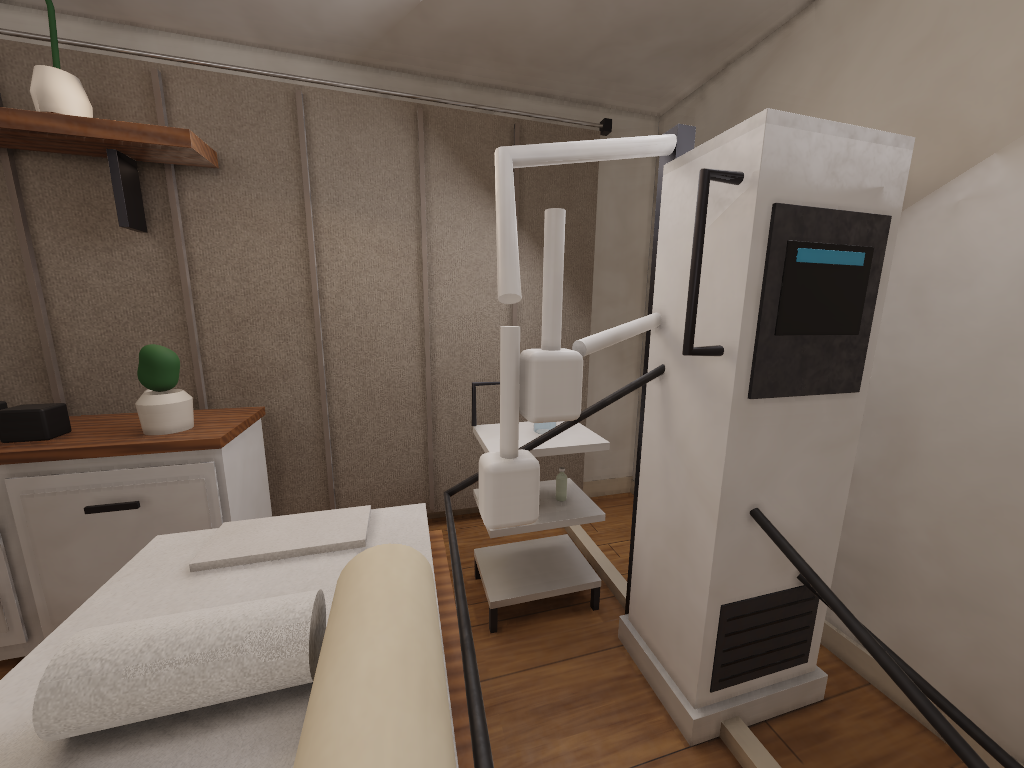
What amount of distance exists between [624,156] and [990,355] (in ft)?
4.634

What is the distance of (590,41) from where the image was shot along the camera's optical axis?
206.8cm

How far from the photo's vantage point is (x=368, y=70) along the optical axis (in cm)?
230.6

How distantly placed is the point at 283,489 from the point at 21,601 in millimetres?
1072

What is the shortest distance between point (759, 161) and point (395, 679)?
58.56 inches

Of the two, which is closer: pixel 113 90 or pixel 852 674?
pixel 852 674

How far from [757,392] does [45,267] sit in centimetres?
331.4

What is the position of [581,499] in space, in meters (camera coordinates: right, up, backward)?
(0.379, -0.630, -2.091)

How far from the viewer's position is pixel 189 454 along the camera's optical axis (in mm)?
1716

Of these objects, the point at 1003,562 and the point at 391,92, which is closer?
the point at 1003,562

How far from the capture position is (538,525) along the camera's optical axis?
1850 mm

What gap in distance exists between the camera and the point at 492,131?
242.7cm

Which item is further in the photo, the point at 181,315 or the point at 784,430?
the point at 181,315

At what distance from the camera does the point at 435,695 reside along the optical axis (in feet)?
2.087

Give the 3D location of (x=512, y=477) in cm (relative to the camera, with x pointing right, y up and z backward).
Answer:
(0.2, -28.0, -114.8)

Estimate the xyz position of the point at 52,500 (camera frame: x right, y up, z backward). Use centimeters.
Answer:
(-190.4, -48.3, -158.8)

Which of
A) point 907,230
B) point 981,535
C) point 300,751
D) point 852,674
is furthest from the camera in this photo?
point 852,674

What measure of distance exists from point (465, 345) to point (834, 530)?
6.906 feet

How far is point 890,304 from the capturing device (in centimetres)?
155.2

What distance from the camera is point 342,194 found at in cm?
226.6

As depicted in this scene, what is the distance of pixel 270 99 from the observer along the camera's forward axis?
6.860 ft

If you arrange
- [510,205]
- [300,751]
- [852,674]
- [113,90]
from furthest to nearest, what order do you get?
[113,90]
[852,674]
[510,205]
[300,751]

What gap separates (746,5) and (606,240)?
1363 millimetres
